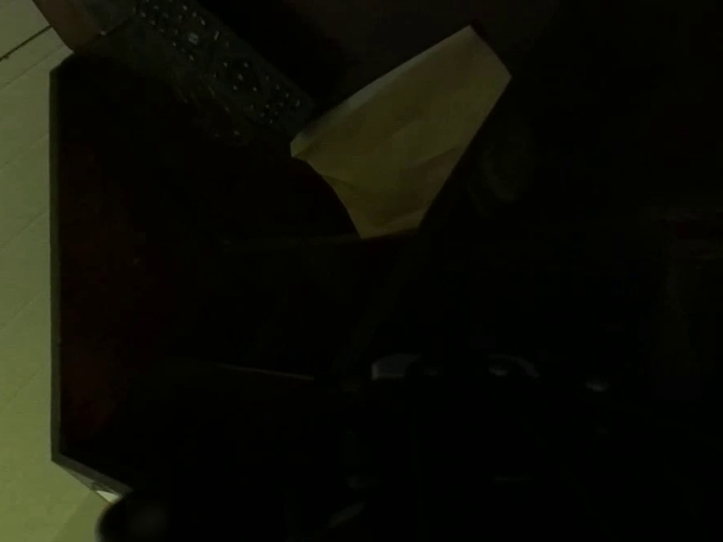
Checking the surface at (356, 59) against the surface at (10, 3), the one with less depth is the surface at (356, 59).
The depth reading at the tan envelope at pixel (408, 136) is 0.381 meters.
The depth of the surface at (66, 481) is 0.864 meters.
